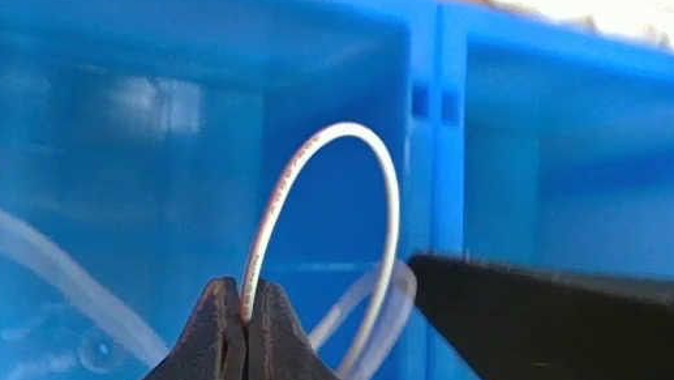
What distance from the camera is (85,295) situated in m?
0.32

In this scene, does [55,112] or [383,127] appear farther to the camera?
[55,112]

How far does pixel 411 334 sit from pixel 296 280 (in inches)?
2.90

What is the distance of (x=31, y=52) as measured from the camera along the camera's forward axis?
31.0 cm

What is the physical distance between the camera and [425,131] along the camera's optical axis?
27.3cm

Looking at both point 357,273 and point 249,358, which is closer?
point 249,358

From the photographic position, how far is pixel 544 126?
1.342 ft

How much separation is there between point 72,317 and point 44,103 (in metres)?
0.08

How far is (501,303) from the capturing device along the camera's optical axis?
213 millimetres

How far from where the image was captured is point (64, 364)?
312 millimetres

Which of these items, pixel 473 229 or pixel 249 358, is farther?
pixel 473 229

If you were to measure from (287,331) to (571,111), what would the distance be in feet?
0.95

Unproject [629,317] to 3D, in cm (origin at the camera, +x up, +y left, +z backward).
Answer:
(-2.8, -6.3, -19.2)

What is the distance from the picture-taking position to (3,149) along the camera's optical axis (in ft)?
1.01

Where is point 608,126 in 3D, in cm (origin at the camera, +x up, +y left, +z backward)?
(2.9, -12.1, -39.9)

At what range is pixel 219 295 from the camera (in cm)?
13.2

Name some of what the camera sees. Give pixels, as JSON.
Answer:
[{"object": "white cable", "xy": [325, 139]}]

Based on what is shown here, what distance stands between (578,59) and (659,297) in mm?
141
